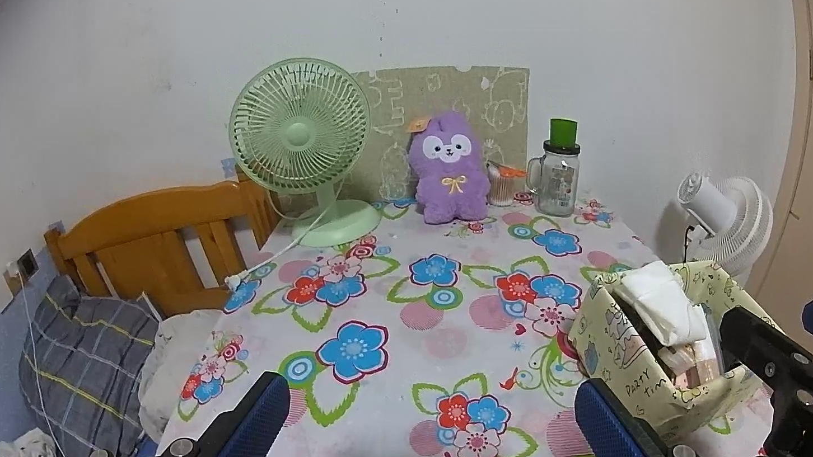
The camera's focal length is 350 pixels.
In the frame, is the folded white cloth at column 658, row 303 to the right or to the left of the wooden bedhead?
=> right
Judging by the photo, is the green desk fan more to the left or more to the right than the green lid?
=> left
Is the purple plush toy too broad to fit between fingers with a 5.8 centimeters opening?
=> yep
Looking at the picture, would you say the wooden bedhead is left or right of the purple plush toy?
=> left
If we moved the pale yellow fabric basket at column 644, row 378 instead of the camera, which way sideways would it need to go to be horizontally centred in the photo?
=> left
Does the folded white cloth at column 658, row 303 need to move down or up in the image so that it reaches the purple plush toy?
=> up
As the frame is displayed, does the green lid sit down or up from the folded white cloth at column 658, row 303?
=> up
Toward the green desk fan in the image: is the folded white cloth at column 658, row 303 moved up or down?
=> up
